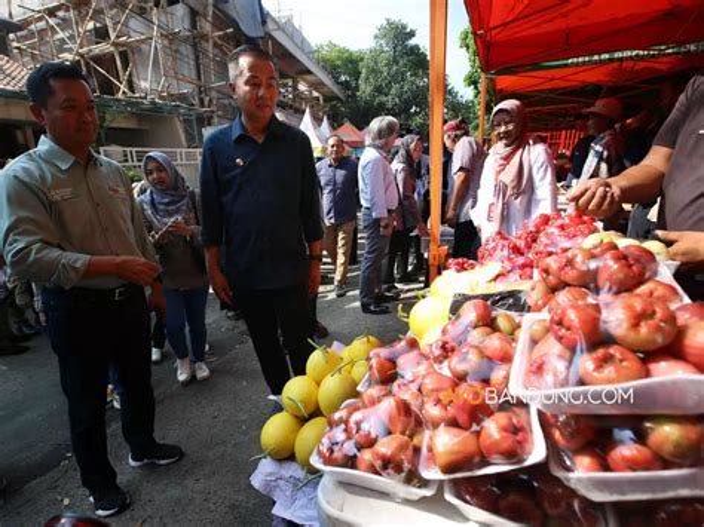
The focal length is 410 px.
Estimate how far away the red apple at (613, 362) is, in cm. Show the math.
Edge pixels: (578, 373), (644, 364)
Real span ≈ 11.4 cm
Span in pixels = √((644 − 578)² + (373 − 364)²) = 67 px
Depth = focal length × real span / span in pixels = 410 × 11.4 / 67 = 69.8 cm
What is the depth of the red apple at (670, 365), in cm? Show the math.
Edge pixels: (648, 375), (699, 371)
Real span ≈ 8.7 cm
Span in pixels = √((699 − 648)² + (375 − 371)²) = 51 px
Depth = focal length × real span / span in pixels = 410 × 8.7 / 51 = 69.9 cm
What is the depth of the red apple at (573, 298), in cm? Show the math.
Edge pixels: (547, 306), (593, 294)
Real span ≈ 10.4 cm
Span in pixels = √((593 − 547)² + (306 − 294)²) = 48 px
Depth = focal length × real span / span in pixels = 410 × 10.4 / 48 = 88.8 cm
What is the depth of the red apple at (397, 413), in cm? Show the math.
Edge pixels: (386, 397), (411, 434)
Real span ≈ 10.5 cm
Span in pixels = √((411 − 386)² + (434 − 397)²) = 45 px
Depth = focal length × real span / span in pixels = 410 × 10.5 / 45 = 95.7 cm
